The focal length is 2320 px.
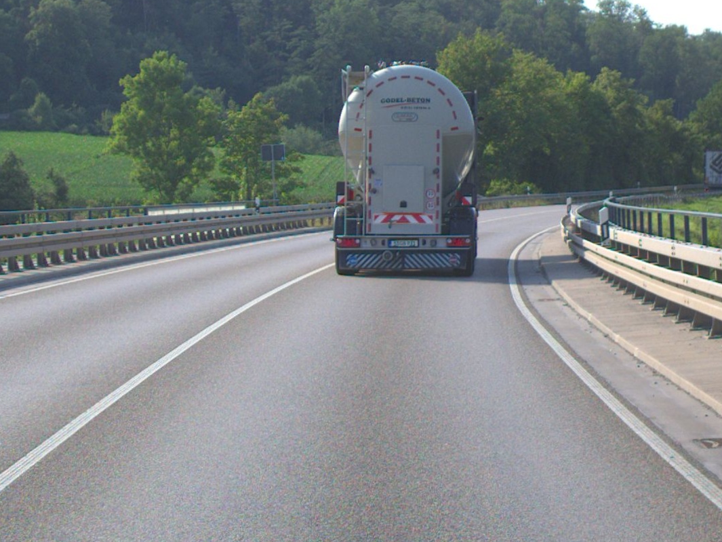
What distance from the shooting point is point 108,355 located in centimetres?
1874

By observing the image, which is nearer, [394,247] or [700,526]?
[700,526]

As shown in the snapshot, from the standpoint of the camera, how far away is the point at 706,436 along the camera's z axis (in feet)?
42.8

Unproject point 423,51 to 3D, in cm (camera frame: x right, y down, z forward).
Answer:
(111, -387, 4110)

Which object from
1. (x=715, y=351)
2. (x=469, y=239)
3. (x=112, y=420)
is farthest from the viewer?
(x=469, y=239)

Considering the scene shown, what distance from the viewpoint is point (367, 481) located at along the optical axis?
11079mm

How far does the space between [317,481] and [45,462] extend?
1441 millimetres

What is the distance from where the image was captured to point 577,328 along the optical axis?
21.9 meters

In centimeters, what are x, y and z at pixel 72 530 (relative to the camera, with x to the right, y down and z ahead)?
(-117, 104, 945)

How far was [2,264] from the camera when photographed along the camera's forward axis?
3511 centimetres

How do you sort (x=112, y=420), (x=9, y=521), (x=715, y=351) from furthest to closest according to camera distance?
(x=715, y=351)
(x=112, y=420)
(x=9, y=521)

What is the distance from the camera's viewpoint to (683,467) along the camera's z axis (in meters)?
11.6

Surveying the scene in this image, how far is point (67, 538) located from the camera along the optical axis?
9105 millimetres

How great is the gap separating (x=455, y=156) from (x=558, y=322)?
17493mm

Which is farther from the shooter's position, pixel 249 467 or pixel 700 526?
pixel 249 467

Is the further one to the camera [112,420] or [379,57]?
[379,57]

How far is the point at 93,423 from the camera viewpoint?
13.6m

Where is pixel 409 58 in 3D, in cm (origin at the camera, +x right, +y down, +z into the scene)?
(87, -376, 4129)

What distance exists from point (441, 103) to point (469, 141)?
43.3 inches

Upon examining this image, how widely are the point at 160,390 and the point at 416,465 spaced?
4292 millimetres

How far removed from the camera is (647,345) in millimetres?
20011

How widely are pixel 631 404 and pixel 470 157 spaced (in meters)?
27.5

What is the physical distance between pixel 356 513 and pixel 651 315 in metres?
13.3
